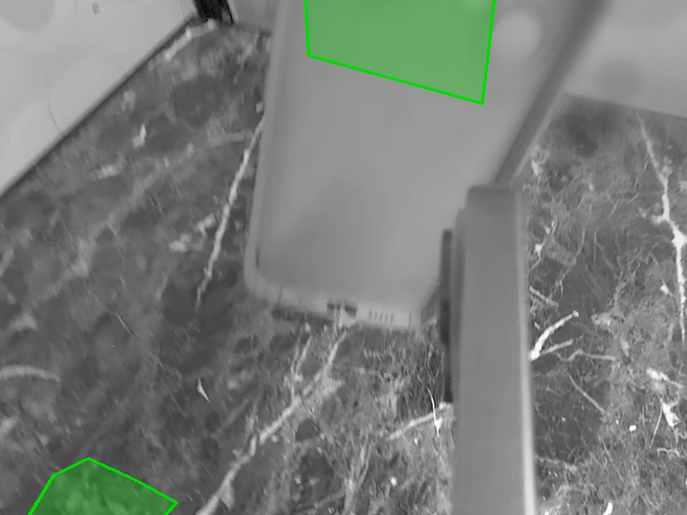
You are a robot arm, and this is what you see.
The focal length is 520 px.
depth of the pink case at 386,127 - 15.2 centimeters
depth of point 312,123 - 15.2 centimeters
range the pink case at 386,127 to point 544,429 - 27.1 centimeters
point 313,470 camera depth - 35.9 centimeters
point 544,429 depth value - 33.9 centimeters
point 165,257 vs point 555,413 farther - point 165,257
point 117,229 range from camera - 52.1 centimeters
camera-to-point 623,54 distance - 54.6 centimeters
